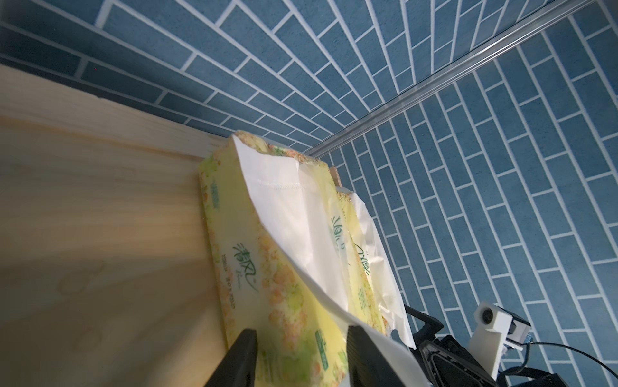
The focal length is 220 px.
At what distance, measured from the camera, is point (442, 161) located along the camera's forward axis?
0.580 metres

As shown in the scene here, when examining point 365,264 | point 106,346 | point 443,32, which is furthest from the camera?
point 443,32

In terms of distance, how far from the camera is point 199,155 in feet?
0.430

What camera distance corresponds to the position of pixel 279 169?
0.378 ft

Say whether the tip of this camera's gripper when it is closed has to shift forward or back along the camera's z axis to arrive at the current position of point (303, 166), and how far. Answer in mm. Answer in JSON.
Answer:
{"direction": "forward", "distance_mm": 42}

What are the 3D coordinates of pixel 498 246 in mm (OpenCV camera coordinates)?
(481, 90, 528)

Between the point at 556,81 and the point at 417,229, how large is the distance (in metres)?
0.412

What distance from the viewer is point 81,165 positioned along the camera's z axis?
0.087 m

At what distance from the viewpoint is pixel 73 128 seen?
0.089 m

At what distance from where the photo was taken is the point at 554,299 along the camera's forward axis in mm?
484

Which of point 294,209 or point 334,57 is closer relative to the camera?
point 294,209

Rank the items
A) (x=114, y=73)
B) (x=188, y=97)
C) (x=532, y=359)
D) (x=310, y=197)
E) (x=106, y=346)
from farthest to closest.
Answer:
1. (x=532, y=359)
2. (x=188, y=97)
3. (x=114, y=73)
4. (x=310, y=197)
5. (x=106, y=346)

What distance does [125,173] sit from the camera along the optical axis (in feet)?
0.324

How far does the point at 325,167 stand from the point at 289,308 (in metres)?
0.104

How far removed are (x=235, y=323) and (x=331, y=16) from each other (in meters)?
0.376

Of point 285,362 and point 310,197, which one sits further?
point 310,197

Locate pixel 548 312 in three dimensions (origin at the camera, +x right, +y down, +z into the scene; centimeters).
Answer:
(56.1, 22.1, 49.0)

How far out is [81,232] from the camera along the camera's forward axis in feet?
0.264

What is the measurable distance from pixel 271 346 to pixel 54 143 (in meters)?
0.112

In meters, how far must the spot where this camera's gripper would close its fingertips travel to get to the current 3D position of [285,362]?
0.014

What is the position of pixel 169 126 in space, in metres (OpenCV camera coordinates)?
(-0.074, -0.042, 0.121)

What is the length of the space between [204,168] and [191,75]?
277mm

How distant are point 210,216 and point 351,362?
0.300 feet

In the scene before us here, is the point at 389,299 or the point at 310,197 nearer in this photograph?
the point at 310,197

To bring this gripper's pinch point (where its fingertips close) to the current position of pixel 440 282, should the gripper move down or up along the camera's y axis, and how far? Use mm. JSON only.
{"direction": "down", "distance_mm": 142}

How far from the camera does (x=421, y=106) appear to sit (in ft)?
1.959

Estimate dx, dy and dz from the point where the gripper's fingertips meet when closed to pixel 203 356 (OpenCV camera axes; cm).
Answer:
(-4.5, 1.3, 0.3)
